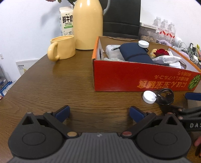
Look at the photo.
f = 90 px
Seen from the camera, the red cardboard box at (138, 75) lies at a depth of 6.3 inches.
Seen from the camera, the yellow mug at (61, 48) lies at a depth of 11.5 inches.
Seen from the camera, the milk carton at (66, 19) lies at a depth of 15.0 inches.
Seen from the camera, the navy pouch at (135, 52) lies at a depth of 8.2 inches.
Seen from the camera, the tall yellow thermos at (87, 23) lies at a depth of 12.6 inches.
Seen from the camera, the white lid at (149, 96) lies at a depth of 6.5 inches.
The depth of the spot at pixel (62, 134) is 2.3 inches.
